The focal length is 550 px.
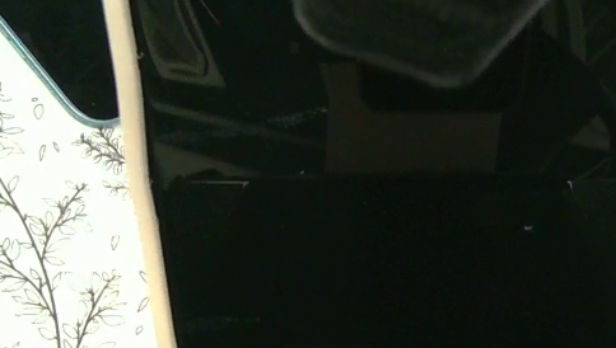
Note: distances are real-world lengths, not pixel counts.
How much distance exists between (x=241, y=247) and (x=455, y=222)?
0.030 m

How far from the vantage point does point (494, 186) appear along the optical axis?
0.071m

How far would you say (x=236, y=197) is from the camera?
0.077 metres

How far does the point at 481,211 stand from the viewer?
7.2 centimetres

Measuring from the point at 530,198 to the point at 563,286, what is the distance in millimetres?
13

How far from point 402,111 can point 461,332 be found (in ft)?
0.105

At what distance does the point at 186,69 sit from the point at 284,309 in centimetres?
3.5

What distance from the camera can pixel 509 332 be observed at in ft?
0.238

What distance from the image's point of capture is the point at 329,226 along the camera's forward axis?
0.075 metres

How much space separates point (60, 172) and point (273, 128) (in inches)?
5.81

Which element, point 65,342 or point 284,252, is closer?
point 284,252

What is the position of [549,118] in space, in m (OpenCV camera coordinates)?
(0.032, -0.007, 0.069)

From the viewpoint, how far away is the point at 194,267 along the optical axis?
78 millimetres

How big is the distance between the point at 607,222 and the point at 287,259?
0.146ft

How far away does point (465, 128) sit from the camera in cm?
7.1

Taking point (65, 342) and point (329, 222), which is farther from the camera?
point (65, 342)

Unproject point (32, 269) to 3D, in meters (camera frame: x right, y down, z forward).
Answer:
(-0.088, 0.032, 0.191)

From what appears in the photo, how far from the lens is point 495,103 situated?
0.231 ft

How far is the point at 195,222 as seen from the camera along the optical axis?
0.256ft

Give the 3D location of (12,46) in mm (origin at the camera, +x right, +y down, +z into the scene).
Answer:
(-96, -42, 201)
